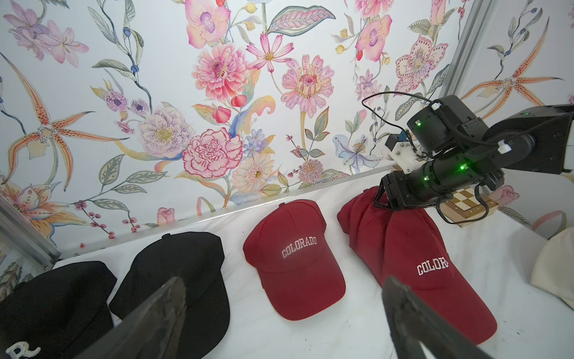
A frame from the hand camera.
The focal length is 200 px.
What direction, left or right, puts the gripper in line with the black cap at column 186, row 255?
Left.

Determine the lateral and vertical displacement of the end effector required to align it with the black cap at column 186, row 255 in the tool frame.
18.3 centimetres left, 20.8 centimetres down.

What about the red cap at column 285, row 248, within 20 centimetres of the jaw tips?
Nope

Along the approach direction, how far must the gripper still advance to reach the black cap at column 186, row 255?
21.1 centimetres forward.

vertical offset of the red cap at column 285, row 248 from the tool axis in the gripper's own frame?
20.9 centimetres down.

